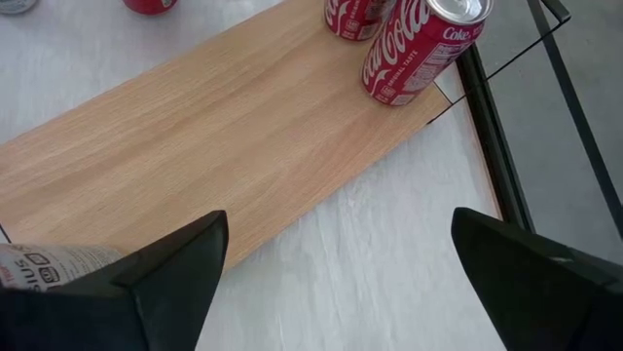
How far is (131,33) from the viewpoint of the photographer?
0.35m

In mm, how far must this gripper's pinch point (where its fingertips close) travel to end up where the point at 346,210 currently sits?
235

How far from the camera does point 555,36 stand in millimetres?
1563

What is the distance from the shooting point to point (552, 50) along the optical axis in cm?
153.7

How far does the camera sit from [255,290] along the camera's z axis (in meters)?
0.31

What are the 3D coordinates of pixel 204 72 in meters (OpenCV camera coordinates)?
(-0.100, -0.101, 0.305)

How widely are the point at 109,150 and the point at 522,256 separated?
0.997 feet

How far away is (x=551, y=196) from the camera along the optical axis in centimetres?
134.5

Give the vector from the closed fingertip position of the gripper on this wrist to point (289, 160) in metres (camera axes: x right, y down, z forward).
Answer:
(-0.028, -0.033, 0.189)

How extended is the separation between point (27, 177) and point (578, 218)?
177.9 cm

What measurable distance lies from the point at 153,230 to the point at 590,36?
2211 mm

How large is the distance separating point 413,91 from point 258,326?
0.874 feet

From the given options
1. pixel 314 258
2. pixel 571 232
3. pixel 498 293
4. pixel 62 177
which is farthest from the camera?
pixel 571 232

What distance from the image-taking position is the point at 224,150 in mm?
291

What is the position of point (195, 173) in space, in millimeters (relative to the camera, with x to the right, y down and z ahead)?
(-101, -3, 282)

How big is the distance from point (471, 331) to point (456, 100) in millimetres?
264

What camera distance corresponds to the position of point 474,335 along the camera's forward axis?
13.05 inches

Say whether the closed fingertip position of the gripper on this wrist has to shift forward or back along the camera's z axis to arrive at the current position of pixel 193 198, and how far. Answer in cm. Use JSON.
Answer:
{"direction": "forward", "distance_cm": 16.8}

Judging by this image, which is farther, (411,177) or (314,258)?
(411,177)

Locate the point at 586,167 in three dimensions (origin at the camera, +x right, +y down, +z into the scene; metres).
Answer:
(1.262, -0.041, 1.409)

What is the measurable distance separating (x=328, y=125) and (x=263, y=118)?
0.06m

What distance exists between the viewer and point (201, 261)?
0.275 ft

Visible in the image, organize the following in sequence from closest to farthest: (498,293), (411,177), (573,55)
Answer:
(498,293) → (411,177) → (573,55)

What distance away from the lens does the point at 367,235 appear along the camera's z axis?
0.34 metres

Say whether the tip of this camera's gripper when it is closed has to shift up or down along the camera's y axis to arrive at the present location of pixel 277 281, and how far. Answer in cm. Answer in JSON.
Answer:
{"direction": "down", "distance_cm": 8.6}

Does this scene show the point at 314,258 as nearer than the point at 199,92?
No
